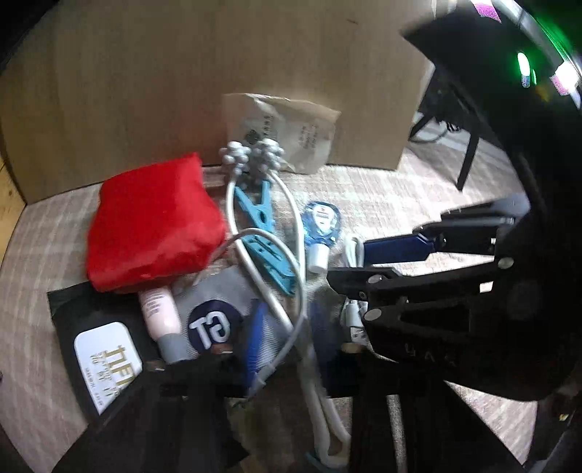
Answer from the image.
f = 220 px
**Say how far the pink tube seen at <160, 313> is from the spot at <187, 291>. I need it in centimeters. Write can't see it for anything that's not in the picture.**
About 3 cm

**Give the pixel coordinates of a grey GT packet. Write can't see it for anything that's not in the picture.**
<215, 324>

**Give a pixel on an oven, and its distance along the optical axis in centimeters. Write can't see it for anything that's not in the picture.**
can't see it

